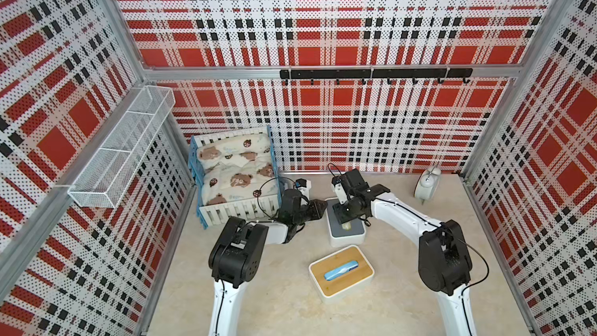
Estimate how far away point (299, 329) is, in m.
0.85
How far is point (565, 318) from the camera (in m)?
0.79
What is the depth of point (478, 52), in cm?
88.8
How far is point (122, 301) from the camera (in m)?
0.84
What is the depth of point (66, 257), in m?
0.65
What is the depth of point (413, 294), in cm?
91.1
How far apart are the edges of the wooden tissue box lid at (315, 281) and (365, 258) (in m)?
0.18
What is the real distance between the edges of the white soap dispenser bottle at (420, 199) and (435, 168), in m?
0.13
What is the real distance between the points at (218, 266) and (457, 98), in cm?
94.6
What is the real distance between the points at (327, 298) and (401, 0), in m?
0.85
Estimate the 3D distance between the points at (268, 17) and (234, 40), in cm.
12.4
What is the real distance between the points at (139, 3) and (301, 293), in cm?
93.4
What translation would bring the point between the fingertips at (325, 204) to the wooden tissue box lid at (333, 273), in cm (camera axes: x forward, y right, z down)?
-16.3, 1.9, 21.2
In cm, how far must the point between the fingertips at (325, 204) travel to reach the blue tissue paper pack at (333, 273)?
26.9
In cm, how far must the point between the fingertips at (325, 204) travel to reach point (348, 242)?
16.4
